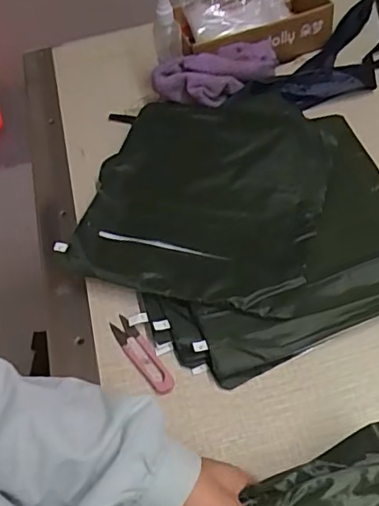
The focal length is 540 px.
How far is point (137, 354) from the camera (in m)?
0.539
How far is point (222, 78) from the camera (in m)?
0.714
